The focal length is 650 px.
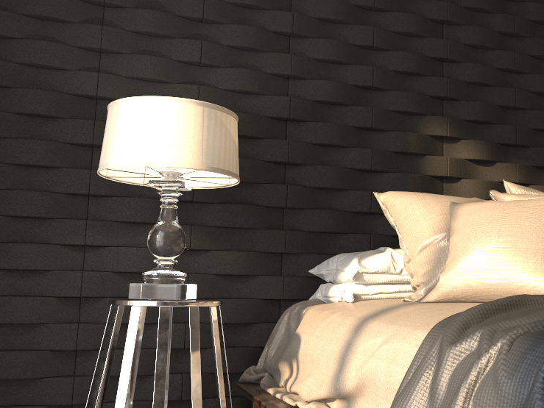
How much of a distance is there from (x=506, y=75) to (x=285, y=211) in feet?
4.61

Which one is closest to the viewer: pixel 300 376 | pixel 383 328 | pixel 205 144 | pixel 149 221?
pixel 383 328

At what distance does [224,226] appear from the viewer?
2772 millimetres

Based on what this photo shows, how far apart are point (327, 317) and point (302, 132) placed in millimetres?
978

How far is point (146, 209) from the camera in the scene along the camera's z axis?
8.84 ft

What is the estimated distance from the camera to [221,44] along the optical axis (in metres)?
2.88

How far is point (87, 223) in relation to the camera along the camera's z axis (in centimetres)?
264

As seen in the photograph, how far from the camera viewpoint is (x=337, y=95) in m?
2.95

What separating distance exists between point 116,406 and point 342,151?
1.50 meters

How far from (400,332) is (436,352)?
31cm

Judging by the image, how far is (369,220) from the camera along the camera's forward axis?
297 centimetres

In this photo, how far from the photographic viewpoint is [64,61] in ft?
8.84

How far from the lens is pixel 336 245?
9.55 ft

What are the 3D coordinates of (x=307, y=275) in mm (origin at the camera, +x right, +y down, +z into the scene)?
(156, 312, 2846)

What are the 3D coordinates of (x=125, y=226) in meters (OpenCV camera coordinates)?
(-0.58, 0.09, 2.70)

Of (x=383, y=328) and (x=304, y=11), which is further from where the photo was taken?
(x=304, y=11)

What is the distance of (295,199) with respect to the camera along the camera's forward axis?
2.86 metres

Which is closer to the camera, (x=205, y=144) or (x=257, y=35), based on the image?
(x=205, y=144)

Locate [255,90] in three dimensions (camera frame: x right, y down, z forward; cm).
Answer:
(-7, -50, 286)

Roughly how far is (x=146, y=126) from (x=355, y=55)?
132cm

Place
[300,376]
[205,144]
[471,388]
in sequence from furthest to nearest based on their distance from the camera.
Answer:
[300,376]
[205,144]
[471,388]

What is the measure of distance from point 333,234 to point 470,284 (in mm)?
1024

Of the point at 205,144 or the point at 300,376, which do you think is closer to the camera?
the point at 205,144
